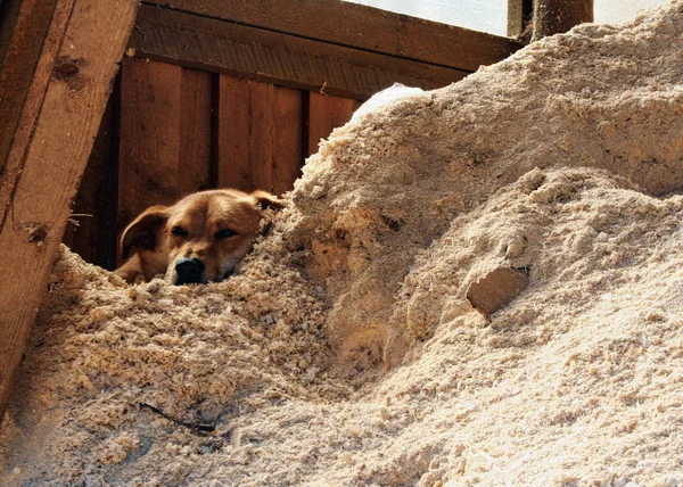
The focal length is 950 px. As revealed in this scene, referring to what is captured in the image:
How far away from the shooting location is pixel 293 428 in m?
2.45

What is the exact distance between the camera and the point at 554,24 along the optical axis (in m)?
5.25

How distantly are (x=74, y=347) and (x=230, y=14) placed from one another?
2.47 m

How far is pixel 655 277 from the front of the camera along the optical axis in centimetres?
237

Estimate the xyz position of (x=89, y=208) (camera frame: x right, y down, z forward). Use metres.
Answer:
(-1.18, -0.16, 4.45)

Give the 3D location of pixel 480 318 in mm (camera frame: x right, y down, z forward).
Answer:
(378, 202, 2582)

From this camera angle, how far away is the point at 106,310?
285 centimetres

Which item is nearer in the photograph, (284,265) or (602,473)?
(602,473)

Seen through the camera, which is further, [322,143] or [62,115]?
[322,143]

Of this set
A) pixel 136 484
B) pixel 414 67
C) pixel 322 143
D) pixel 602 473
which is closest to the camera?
pixel 602 473

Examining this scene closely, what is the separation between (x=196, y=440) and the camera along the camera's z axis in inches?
97.4

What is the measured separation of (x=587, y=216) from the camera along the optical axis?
2.73m

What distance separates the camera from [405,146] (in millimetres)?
3410

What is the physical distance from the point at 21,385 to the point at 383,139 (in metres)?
1.51

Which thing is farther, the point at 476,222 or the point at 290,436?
the point at 476,222

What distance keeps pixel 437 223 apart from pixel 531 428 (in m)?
1.22

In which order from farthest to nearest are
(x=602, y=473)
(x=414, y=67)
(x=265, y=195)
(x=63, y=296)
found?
(x=414, y=67) → (x=265, y=195) → (x=63, y=296) → (x=602, y=473)

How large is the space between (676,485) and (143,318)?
5.53ft

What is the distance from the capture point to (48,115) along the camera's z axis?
7.98 ft

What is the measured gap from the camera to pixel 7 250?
8.26 feet

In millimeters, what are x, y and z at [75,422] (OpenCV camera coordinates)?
(-699, 472, 2506)

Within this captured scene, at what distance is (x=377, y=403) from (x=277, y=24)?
2785 mm

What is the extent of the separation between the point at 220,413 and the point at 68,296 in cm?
70
